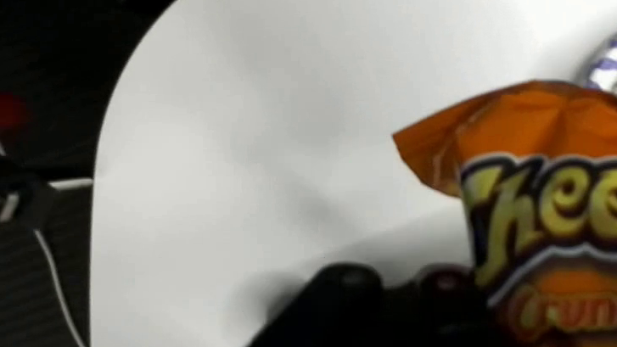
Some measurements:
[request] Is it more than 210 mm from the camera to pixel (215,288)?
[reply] yes
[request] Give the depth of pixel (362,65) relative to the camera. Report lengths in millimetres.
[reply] 339
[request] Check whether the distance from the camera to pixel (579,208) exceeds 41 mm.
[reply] yes
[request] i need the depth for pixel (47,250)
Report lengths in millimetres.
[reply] 1142
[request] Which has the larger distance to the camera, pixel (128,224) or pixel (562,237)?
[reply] pixel (128,224)
